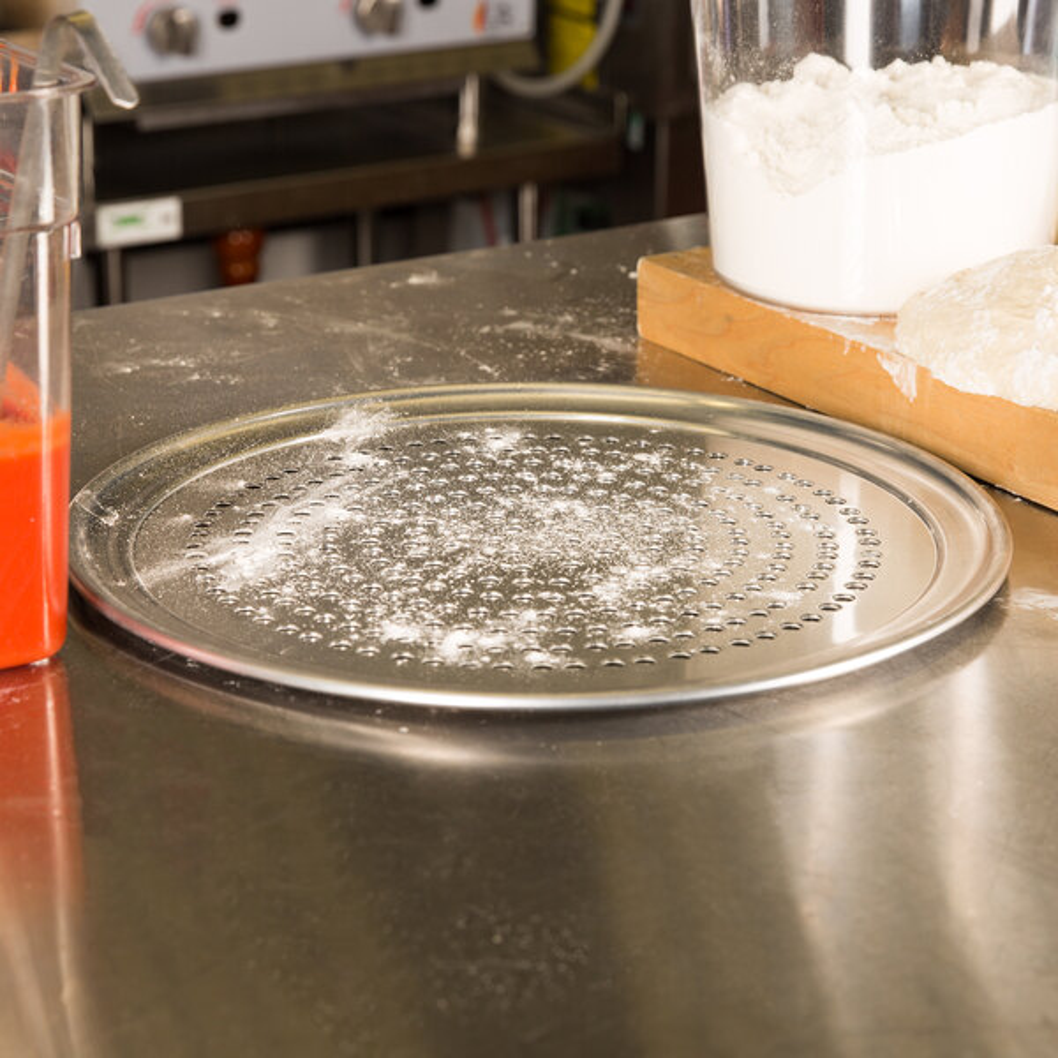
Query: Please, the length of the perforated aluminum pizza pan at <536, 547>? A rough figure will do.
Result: 38 cm
